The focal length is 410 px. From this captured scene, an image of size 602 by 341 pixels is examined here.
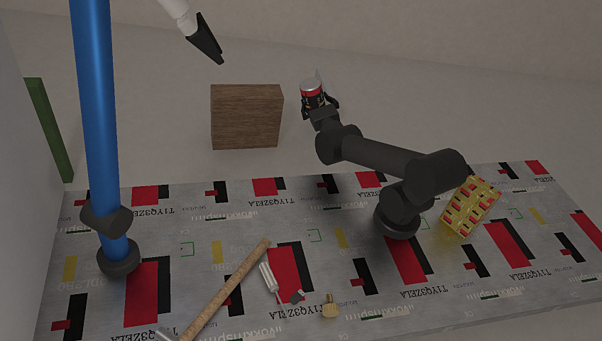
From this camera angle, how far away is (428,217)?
120.4 centimetres

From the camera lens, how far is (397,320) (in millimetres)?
957

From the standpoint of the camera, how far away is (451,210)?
1.16 m

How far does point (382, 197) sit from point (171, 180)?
1529 mm

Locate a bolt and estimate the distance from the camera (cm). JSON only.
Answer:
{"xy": [330, 307], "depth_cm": 91.4}

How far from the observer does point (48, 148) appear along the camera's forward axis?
97.2 cm

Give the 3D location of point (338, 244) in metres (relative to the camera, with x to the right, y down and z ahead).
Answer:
(0.102, 0.198, 1.086)

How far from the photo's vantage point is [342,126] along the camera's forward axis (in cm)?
119.3

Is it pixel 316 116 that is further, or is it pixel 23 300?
pixel 316 116

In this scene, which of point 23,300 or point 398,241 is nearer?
point 23,300

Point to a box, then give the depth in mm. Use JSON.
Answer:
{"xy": [469, 205], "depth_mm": 1108}

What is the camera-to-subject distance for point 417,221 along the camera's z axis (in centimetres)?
114.0

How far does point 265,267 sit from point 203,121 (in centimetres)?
189.8

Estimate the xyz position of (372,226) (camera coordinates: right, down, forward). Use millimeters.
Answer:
(202, 158, 1148)

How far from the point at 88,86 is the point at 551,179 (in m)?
1.45

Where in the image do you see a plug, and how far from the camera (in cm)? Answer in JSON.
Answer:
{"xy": [297, 297], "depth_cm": 95.2}

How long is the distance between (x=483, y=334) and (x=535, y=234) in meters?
0.92

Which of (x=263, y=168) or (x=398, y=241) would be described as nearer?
(x=398, y=241)

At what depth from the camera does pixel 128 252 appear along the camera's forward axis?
3.039 ft

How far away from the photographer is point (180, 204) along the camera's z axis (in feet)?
3.61

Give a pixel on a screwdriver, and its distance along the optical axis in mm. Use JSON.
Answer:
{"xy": [271, 281], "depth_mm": 953}
